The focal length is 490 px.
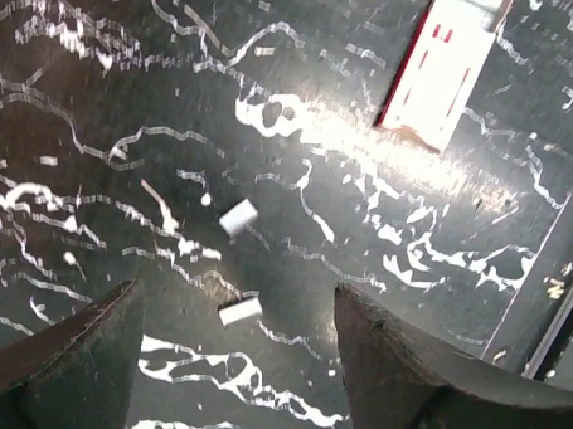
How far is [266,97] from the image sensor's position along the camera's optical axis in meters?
0.284

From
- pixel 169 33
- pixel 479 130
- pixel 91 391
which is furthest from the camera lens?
pixel 479 130

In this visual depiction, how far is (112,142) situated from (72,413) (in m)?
0.219

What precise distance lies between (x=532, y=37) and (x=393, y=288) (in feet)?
0.538

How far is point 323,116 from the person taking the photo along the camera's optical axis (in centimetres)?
28.8

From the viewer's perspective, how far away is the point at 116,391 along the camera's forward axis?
0.377 ft

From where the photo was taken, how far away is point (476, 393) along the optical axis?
0.069m

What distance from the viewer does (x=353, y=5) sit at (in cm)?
28.2

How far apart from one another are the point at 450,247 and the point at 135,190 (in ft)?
0.627

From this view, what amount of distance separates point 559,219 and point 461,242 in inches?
2.43

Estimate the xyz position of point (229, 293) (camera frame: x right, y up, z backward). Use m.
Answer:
(-0.035, -0.048, -0.296)

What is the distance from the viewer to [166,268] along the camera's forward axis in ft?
0.956

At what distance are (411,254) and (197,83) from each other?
162 millimetres

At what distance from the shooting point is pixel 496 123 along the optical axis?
29.6cm

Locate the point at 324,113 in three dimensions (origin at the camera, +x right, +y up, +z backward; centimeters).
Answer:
(2.1, 5.8, -28.8)

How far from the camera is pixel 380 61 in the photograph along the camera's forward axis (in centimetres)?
28.7

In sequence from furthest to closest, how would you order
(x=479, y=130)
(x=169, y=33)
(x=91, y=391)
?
1. (x=479, y=130)
2. (x=169, y=33)
3. (x=91, y=391)

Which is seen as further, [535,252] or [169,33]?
[535,252]

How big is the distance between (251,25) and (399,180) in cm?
12.3

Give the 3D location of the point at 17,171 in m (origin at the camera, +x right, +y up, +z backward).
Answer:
(-0.159, 0.026, -0.277)

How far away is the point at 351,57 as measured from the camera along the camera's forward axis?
0.936 ft

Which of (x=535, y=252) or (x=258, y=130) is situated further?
(x=535, y=252)
